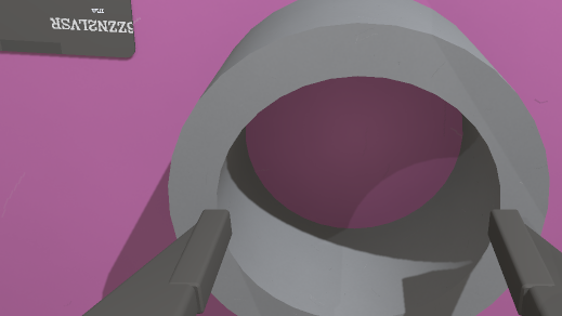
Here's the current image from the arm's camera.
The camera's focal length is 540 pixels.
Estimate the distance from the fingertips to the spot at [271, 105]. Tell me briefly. Estimated at 0.061 metres.
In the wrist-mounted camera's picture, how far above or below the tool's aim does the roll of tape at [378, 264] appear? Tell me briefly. A correction of 0.037 metres down.
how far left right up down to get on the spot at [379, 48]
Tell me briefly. Slide 0.004 metres to the right and 0.045 metres up.
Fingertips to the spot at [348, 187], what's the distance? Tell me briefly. I estimate 0.057 metres.
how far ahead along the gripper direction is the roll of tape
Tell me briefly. I'd say 0.030 metres.
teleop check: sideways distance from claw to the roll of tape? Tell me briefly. 0.007 metres to the right or so.
